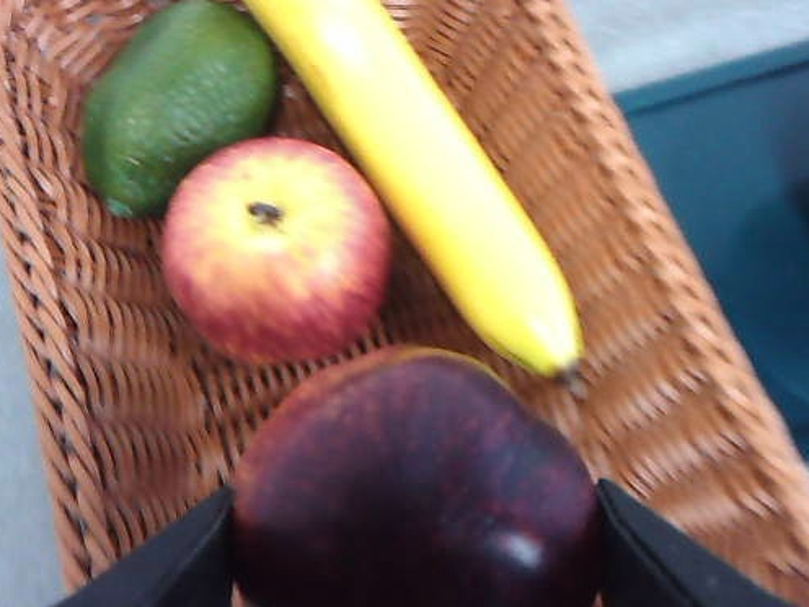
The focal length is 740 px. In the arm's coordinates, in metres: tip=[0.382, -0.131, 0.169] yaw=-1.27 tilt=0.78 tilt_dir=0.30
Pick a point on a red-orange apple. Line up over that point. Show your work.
Red-orange apple: at (278, 243)
Where the gripper would land: (424, 505)
Gap right in the image ≈ -0.041 m
Gap up in the image ≈ 0.085 m
Image right, in the arm's axes = (cos(yaw), sin(yaw)) = (cos(-1.27), sin(-1.27)) = (0.296, -0.955)
Image up, in the arm's axes = (-sin(yaw), cos(yaw)) = (0.955, 0.296)
Move = gap right · image right + gap up · image up = -0.041 · (0.296, -0.955) + 0.085 · (0.955, 0.296) = (0.069, 0.064) m
New position = tip + move = (0.382, -0.131) + (0.069, 0.064) = (0.451, -0.067) m
Length of the move = √(0.069² + 0.064²) = 0.094 m
Lined up to begin with (within 0.02 m)? 0.094 ≥ 0.02, so no
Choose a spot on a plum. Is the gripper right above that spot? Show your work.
Plum: at (416, 540)
Where the gripper would land: (424, 505)
Gap right in the image ≈ -0.001 m
Gap up in the image ≈ -0.009 m
Image right, in the arm's axes = (cos(yaw), sin(yaw)) = (cos(-1.27), sin(-1.27)) = (0.296, -0.955)
Image up, in the arm's axes = (-sin(yaw), cos(yaw)) = (0.955, 0.296)
Move = gap right · image right + gap up · image up = -0.001 · (0.296, -0.955) + (-0.009) · (0.955, 0.296) = (-0.009, -0.002) m
New position = tip + move = (0.382, -0.131) + (-0.009, -0.002) = (0.373, -0.133) m
Length of the move = √((-0.009)² + (-0.002)²) = 0.009 m
Lined up (within 0.02 m)? 0.009 < 0.02, so yes
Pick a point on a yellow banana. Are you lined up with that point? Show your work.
Yellow banana: at (406, 149)
Where the gripper would land: (424, 505)
Gap right in the image ≈ -0.005 m
Gap up in the image ≈ 0.133 m
Image right, in the arm's axes = (cos(yaw), sin(yaw)) = (cos(-1.27), sin(-1.27)) = (0.296, -0.955)
Image up, in the arm's axes = (-sin(yaw), cos(yaw)) = (0.955, 0.296)
Move = gap right · image right + gap up · image up = -0.005 · (0.296, -0.955) + 0.133 · (0.955, 0.296) = (0.126, 0.044) m
New position = tip + move = (0.382, -0.131) + (0.126, 0.044) = (0.508, -0.087) m
Length of the move = √(0.126² + 0.044²) = 0.133 m
Lined up (within 0.02 m)? 0.133 ≥ 0.02, so no
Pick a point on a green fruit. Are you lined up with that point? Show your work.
Green fruit: at (178, 100)
Where the gripper would land: (424, 505)
Gap right in the image ≈ -0.079 m
Gap up in the image ≈ 0.145 m
Image right, in the arm's axes = (cos(yaw), sin(yaw)) = (cos(-1.27), sin(-1.27)) = (0.296, -0.955)
Image up, in the arm's axes = (-sin(yaw), cos(yaw)) = (0.955, 0.296)
Move = gap right · image right + gap up · image up = -0.079 · (0.296, -0.955) + 0.145 · (0.955, 0.296) = (0.115, 0.118) m
New position = tip + move = (0.382, -0.131) + (0.115, 0.118) = (0.497, -0.013) m
Length of the move = √(0.115² + 0.118²) = 0.165 m
Lined up (within 0.02 m)? 0.165 ≥ 0.02, so no
